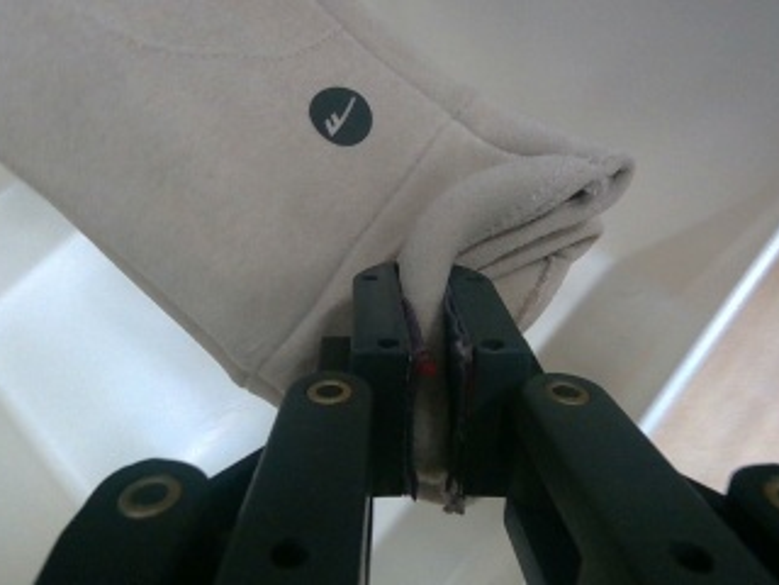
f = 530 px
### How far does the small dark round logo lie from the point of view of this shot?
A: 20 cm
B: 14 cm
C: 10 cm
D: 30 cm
B

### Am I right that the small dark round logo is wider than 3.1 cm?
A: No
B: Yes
A

